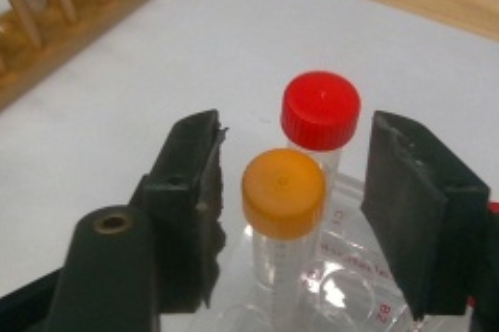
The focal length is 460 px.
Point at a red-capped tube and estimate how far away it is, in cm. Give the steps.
Pixel: (320, 111)
Opposite edges: (320, 72), (320, 151)
Size in the image = 151 - 72 = 79 px
Real size ≈ 2.2 cm
Depth = focal length * real size / size in the image = 460 * 2.2 / 79 = 12.8 cm
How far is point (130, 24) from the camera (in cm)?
34.6
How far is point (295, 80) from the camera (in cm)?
12.5
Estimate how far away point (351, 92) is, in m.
0.121
